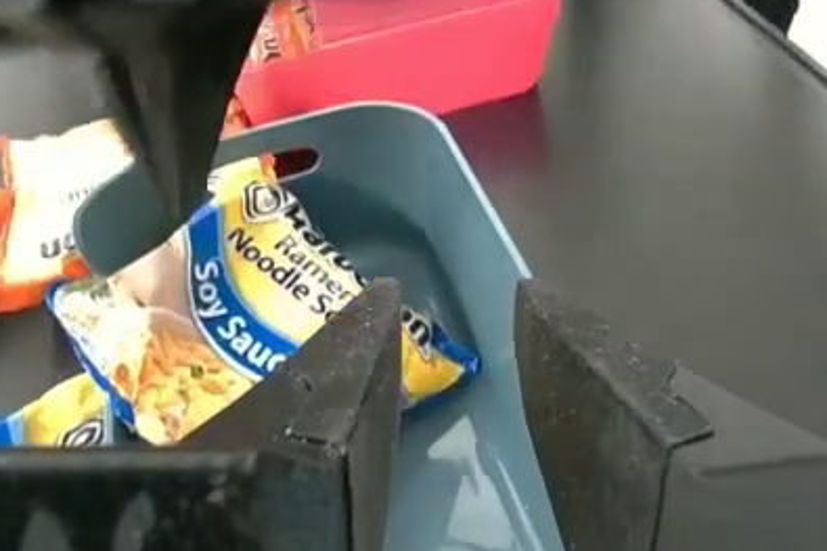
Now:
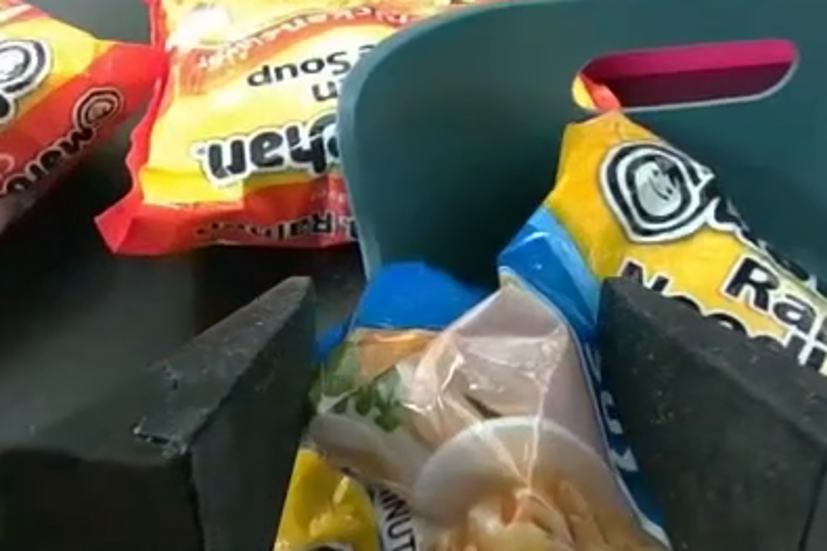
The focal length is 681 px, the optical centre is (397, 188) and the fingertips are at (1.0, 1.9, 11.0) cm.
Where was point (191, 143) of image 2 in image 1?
[30, 243]
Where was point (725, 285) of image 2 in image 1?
[274, 244]
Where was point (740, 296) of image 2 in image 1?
[278, 249]
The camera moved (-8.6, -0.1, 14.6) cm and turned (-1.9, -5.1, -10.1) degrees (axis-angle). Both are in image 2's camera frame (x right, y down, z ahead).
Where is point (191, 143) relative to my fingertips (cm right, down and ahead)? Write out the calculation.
In image 1: (30, 243)
Lens distortion: small
Corrected for the turn = (30, 243) rotated by (1.9, 5.1, 10.1) degrees = (103, 161)
Disparity in x = 103 - 191 = -88 px
Pixels from centre = 103 - 397 = -294 px
Depth = (focal length * move right - pixels from centre * move ahead) / disparity = (681 * (-8.6) - (-294) * 14.6) / (-88) = (-5856.6 - (-4292.4)) / (-88) = -1564.2 / (-88) = 17.8 cm
Right of the camera = (x - centre x) * depth / focal length = (191 - 397) * 17.8 / 681 = -5.4 cm
Down from the camera = (y - centre y) * depth / focal length = (143 - 188) * 17.8 / 681 = -1.2 cm
Offset = (right, down, depth) - fingertips = (-5.4, -1.2, 17.8) - (1.0, 1.9, 11.0) = (-6.4, -3.1, 6.8) cm
Between the fingers? no
